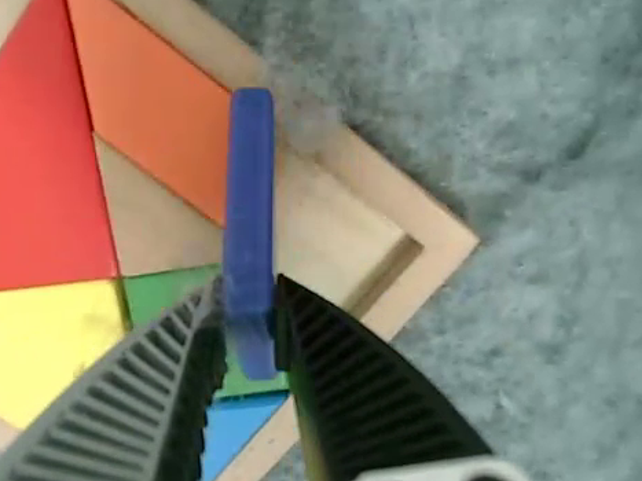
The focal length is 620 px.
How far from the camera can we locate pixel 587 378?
0.172 metres

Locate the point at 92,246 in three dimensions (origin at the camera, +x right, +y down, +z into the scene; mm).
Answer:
(-53, 1, 143)

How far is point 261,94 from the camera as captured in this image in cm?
12.9

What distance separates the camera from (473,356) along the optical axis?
0.168m

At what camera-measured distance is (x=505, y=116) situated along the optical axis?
0.489ft

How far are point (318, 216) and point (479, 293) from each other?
0.047 metres

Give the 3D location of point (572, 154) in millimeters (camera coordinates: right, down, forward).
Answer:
(60, -21, 152)

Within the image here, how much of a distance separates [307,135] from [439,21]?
4.0cm

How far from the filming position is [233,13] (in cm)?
13.8

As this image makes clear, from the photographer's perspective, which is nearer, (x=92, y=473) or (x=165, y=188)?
(x=92, y=473)

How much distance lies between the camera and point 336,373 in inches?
3.94

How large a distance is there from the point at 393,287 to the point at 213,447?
0.208ft

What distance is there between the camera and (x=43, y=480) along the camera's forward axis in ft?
0.253

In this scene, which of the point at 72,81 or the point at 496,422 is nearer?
the point at 72,81

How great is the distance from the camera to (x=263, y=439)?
163 mm

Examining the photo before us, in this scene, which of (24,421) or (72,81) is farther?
(24,421)
